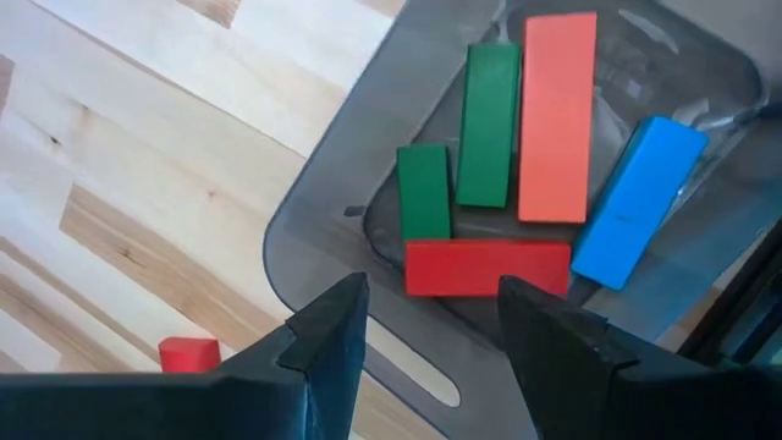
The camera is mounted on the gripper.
[INFO] longest extent of the green bar seen at <490, 104> (millimetres): 74
[INFO] width of the green bar seen at <490, 104> in scene (millimetres): 24
[INFO] the blue block tip-to-tip length (millimetres): 74
